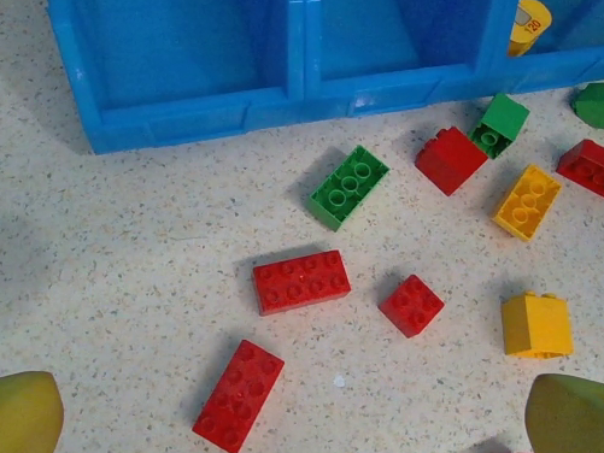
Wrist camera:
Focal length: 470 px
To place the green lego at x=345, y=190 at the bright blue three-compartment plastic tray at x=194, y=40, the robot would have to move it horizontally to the left in the image.
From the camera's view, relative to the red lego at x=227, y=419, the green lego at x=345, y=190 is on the right.
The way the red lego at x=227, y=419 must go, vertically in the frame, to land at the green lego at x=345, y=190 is up.
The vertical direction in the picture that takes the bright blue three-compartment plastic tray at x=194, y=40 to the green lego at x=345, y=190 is down.
